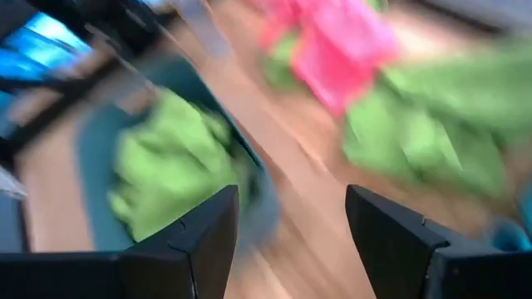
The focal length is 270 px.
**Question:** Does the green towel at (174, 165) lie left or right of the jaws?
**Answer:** left

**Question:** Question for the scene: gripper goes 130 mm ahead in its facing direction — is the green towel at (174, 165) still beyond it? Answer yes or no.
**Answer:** yes

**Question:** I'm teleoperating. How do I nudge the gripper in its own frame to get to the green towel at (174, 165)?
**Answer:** 122 mm to the left, 71 mm down, 187 mm forward

